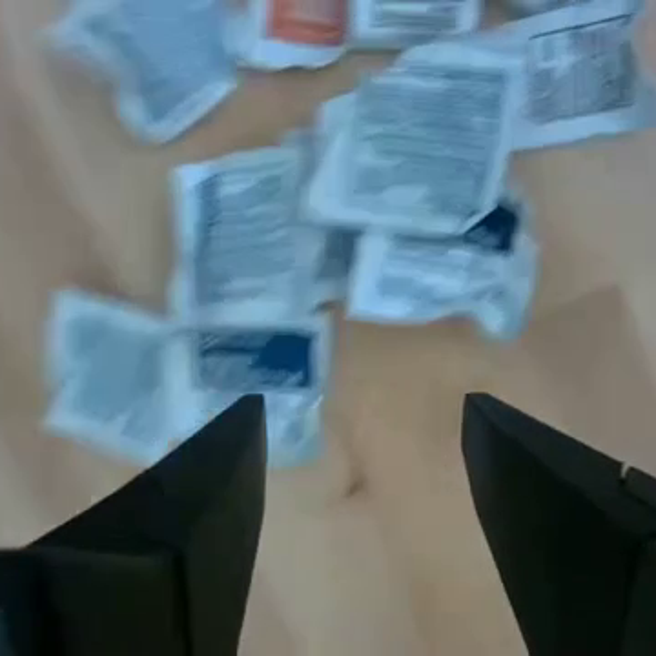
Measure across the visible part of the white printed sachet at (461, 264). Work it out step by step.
Physical span: about 5.0 cm
Endpoints: (358, 250), (535, 274)
Span in the image = sqrt((535 - 358)^2 + (274 - 250)^2) = 179 px
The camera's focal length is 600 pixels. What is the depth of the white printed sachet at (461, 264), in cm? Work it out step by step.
Depth = focal length * physical span / span in the image = 600 * 5.0 / 179 = 16.8 cm
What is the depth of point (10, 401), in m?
0.202
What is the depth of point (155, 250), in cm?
18.2
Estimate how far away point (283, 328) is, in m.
0.180
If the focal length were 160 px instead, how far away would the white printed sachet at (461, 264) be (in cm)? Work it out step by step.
Depth = focal length * physical span / span in the image = 160 * 5.0 / 179 = 4.5 cm
